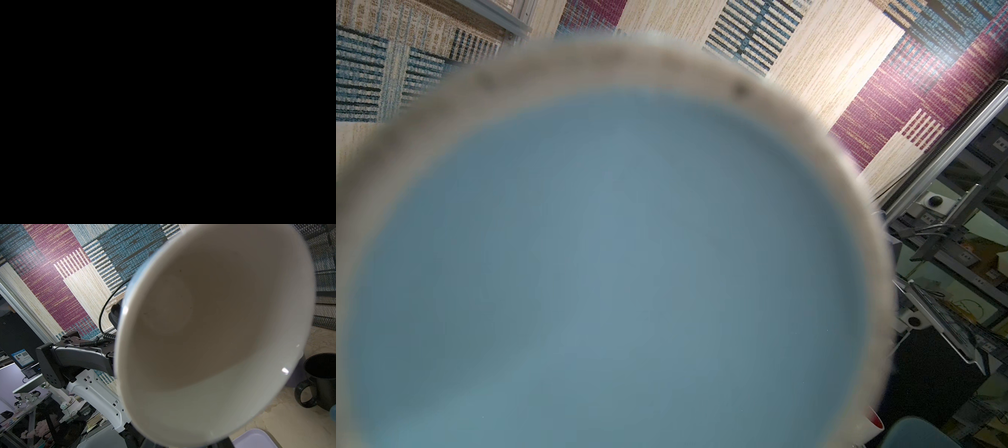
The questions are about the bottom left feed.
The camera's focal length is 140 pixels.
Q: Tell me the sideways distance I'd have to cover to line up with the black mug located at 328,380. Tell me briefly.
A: 28.7 cm right.
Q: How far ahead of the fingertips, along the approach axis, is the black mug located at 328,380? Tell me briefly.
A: Looks like 15.4 cm.
